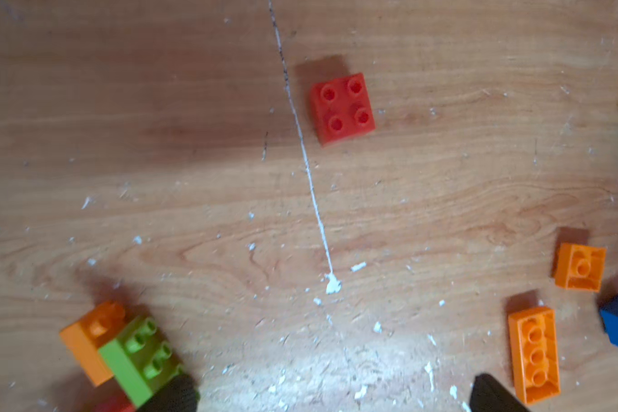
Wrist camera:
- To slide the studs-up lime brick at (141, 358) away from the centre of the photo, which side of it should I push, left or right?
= right
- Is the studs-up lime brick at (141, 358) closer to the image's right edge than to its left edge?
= no
